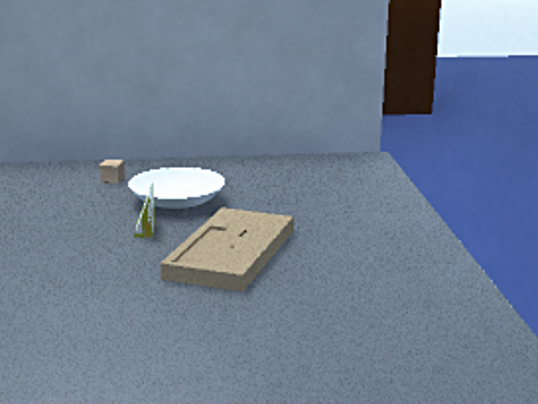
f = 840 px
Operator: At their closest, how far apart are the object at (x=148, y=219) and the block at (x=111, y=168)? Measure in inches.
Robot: 6.4 inches
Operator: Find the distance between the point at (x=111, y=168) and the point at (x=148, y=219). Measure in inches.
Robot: 9.0 inches
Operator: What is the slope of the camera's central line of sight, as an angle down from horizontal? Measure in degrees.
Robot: 20 degrees
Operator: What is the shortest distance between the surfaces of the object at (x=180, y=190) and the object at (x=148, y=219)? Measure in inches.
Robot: 0.5 inches
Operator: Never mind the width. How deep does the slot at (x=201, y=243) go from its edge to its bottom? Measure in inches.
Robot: 0.2 inches
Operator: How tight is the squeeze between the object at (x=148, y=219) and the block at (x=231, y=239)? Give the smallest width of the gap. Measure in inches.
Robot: 2.6 inches
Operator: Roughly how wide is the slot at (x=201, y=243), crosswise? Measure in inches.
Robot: 0.9 inches
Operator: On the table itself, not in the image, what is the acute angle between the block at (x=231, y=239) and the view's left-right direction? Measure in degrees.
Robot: 71 degrees
